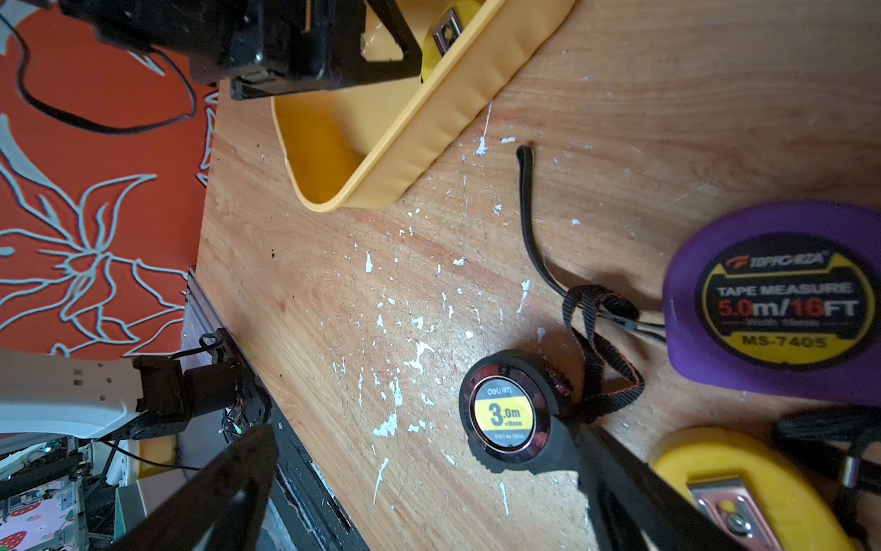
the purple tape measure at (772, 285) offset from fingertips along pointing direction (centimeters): 3.2
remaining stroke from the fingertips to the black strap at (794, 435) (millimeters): 22
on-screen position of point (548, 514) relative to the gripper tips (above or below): below
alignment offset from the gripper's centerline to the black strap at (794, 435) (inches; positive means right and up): [5.7, -0.9]
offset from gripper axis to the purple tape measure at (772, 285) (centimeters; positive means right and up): [11.9, 3.5]
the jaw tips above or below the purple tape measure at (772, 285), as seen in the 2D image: below
